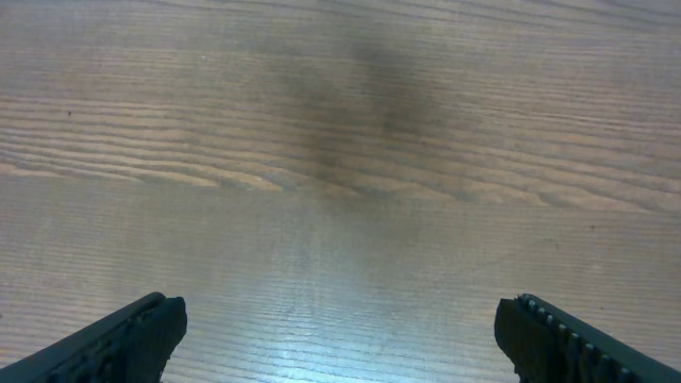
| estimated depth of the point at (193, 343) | 301 mm |
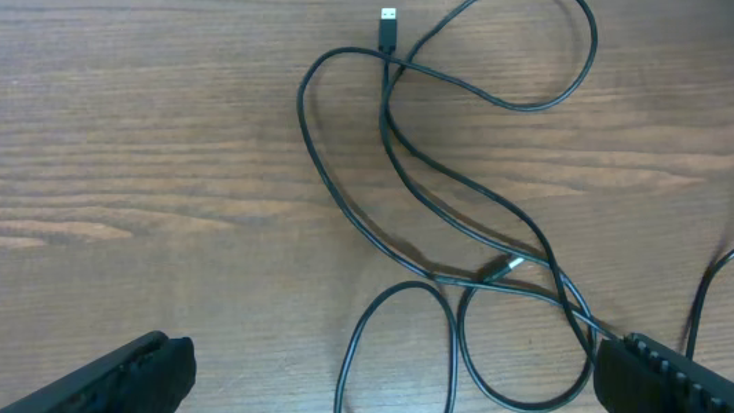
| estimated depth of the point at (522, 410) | 298 mm |
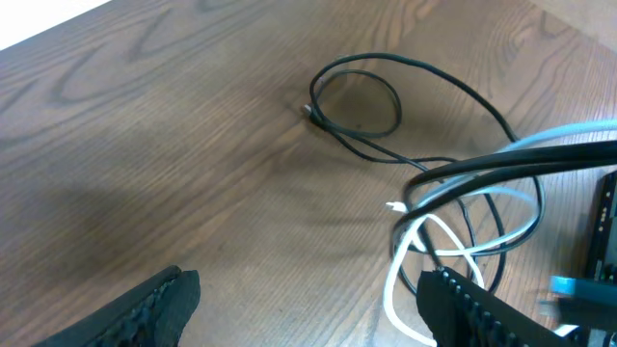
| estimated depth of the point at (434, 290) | 79 mm |
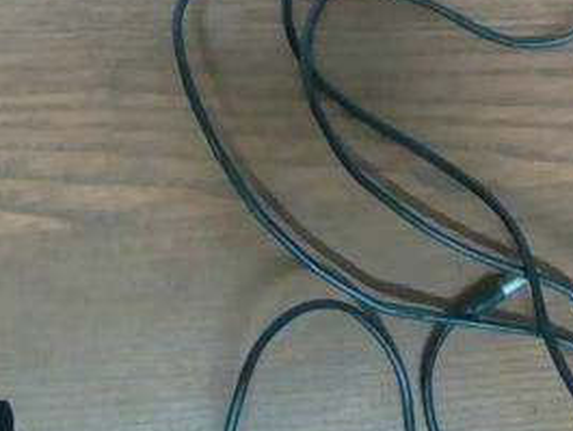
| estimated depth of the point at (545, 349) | 323 mm |
